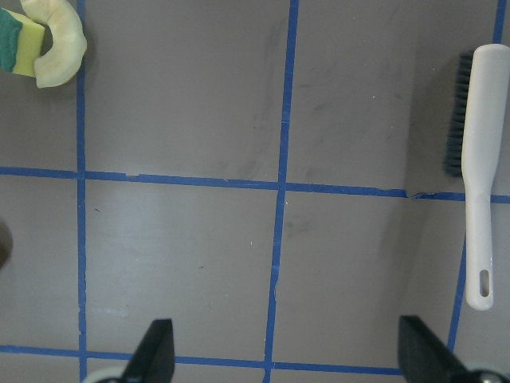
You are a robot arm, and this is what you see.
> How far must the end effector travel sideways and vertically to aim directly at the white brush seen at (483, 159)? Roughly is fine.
22 cm right and 7 cm up
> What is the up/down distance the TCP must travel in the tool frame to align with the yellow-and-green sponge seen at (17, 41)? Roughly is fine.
19 cm up
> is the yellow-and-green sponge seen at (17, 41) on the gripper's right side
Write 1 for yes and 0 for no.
0
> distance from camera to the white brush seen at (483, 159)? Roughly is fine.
39 cm
